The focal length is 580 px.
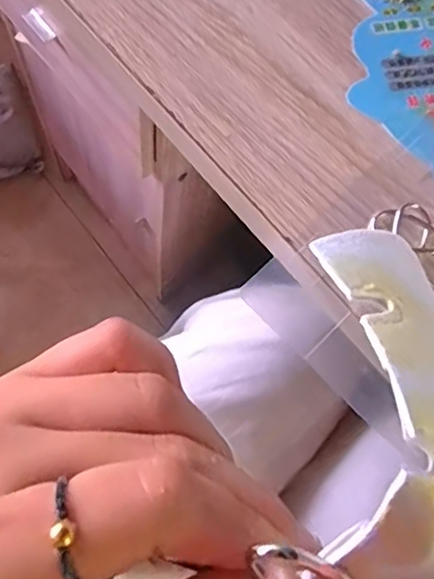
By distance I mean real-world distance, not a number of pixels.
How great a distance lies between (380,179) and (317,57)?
3.10 inches

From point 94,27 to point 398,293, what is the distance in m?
0.233

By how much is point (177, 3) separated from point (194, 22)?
0.053 feet

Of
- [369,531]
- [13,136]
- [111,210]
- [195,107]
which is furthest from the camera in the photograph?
[13,136]

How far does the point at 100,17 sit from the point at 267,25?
0.310 ft

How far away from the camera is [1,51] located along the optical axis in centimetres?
122.3

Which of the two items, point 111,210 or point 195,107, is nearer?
point 195,107

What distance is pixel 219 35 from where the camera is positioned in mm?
306

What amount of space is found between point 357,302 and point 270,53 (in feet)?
0.689

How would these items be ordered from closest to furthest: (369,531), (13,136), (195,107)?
(369,531)
(195,107)
(13,136)

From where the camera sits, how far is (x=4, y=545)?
0.115m

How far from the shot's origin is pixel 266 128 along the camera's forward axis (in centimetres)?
29.5

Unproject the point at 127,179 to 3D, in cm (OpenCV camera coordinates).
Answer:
(-10.6, -13.2, 66.7)

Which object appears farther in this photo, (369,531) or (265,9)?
(265,9)

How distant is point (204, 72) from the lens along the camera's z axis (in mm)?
299

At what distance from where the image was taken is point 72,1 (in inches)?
11.79

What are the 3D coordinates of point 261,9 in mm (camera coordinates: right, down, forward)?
(26, -162, 313)

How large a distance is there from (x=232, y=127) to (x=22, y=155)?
81.1 cm

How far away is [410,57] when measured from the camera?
0.315 metres

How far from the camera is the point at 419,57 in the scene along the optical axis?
0.316 m

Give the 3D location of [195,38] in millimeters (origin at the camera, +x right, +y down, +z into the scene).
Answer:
(-12, -140, 304)

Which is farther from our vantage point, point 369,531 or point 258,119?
point 258,119

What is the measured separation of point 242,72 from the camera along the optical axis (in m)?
0.302
